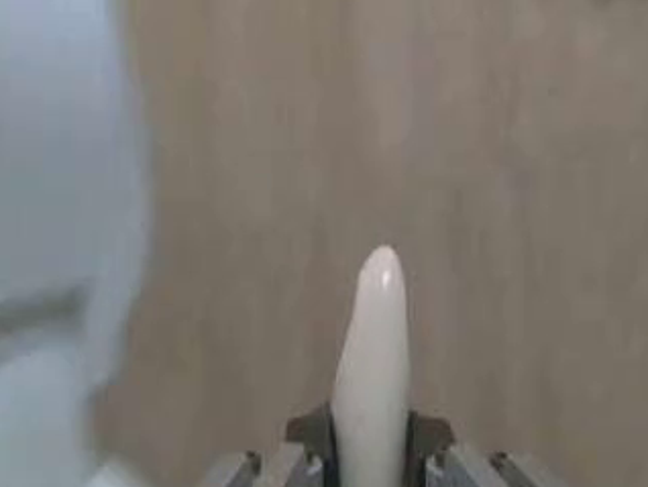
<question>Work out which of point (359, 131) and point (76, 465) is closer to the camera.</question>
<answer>point (76, 465)</answer>
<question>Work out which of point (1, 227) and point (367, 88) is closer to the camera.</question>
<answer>point (1, 227)</answer>
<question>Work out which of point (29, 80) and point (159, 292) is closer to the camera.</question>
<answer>point (29, 80)</answer>
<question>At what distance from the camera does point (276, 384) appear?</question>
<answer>65.3 cm</answer>
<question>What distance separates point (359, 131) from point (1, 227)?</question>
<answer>36.8 cm</answer>
